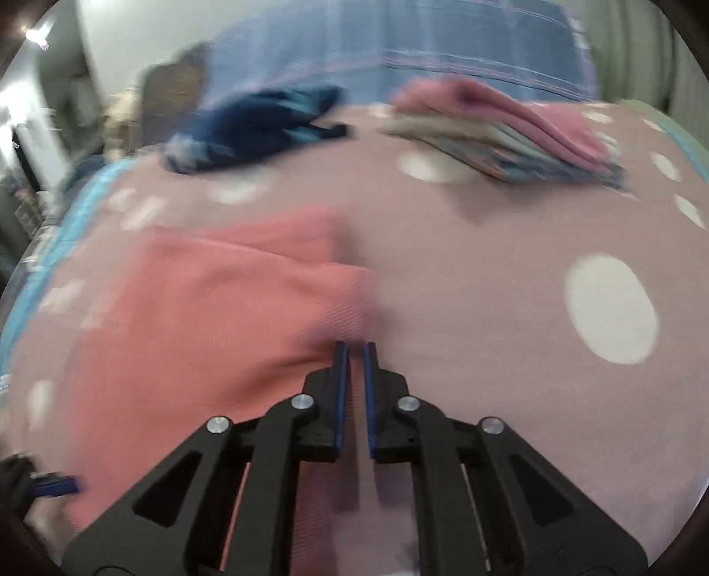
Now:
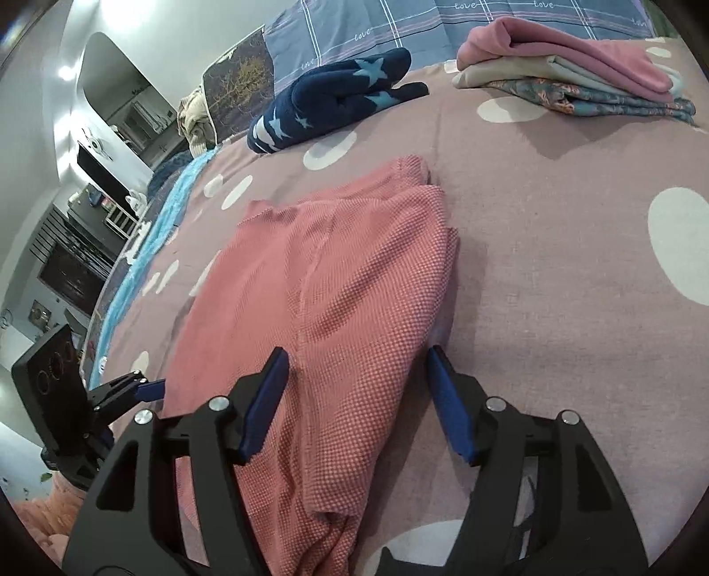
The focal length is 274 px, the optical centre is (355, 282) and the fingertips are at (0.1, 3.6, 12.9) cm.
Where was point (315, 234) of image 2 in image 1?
[221, 281]
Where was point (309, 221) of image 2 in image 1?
[216, 265]
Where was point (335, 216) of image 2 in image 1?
[243, 266]
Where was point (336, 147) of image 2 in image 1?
[251, 182]
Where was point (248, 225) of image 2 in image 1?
[153, 255]
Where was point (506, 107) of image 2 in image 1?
[434, 164]
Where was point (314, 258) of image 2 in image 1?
[219, 307]
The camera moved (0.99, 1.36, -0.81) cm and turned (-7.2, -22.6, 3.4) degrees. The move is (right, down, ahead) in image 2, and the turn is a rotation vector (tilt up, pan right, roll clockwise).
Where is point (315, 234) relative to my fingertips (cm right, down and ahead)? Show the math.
Same point in image 1: (221, 281)
Lens distortion: too large to triangulate
Estimated depth ≈ 18.4 cm
Right of the camera = (x - centre x) × depth / focal length = (315 - 355) × 18.4 / 274 = -2.7 cm
Down from the camera = (y - centre y) × depth / focal length = (234 - 282) × 18.4 / 274 = -3.2 cm
From the fingertips = (right, down, depth) - fingertips = (-2.7, -3.2, 18.4) - (0.1, 3.6, 12.9) = (-2.8, -6.8, 5.5) cm
Is that point where the fingertips would close? no
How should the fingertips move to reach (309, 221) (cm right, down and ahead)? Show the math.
Same point in image 1: (216, 265)
Lens distortion: too large to triangulate
Estimated depth ≈ 19.4 cm
Right of the camera = (x - centre x) × depth / focal length = (309 - 355) × 19.4 / 274 = -3.3 cm
Down from the camera = (y - centre y) × depth / focal length = (221 - 282) × 19.4 / 274 = -4.3 cm
From the fingertips = (right, down, depth) - fingertips = (-3.3, -4.3, 19.4) - (0.1, 3.6, 12.9) = (-3.4, -7.9, 6.5) cm
Is that point where the fingertips would close? no
